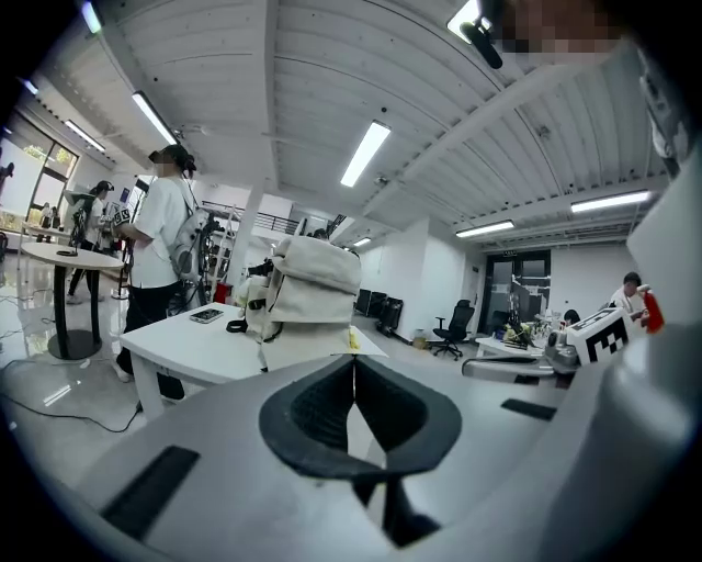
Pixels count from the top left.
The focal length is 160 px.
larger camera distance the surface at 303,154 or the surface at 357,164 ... the surface at 303,154
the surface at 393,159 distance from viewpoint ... 2.09 m
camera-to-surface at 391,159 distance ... 2.11 m
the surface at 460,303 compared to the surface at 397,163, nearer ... the surface at 397,163
